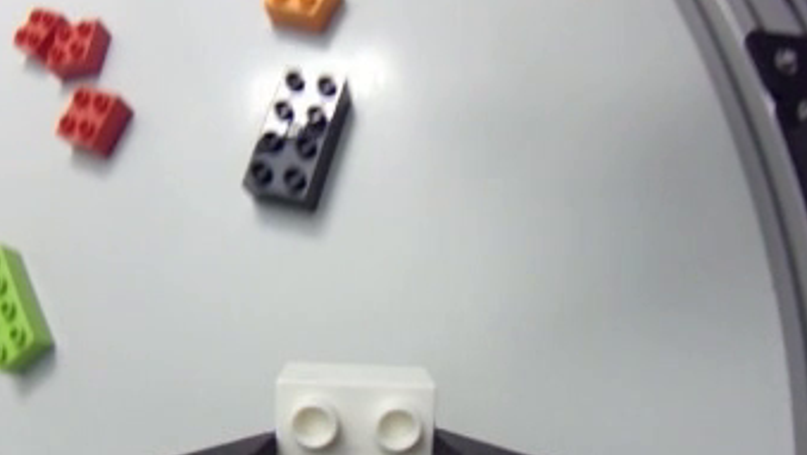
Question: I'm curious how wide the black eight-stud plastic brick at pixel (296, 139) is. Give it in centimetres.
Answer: 3.5

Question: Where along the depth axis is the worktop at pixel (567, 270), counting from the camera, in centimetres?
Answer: 22.4

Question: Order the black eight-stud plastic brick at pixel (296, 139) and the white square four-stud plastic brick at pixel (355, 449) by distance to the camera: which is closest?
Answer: white square four-stud plastic brick

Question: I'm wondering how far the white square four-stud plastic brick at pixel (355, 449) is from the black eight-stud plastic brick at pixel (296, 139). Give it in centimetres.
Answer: 16.5

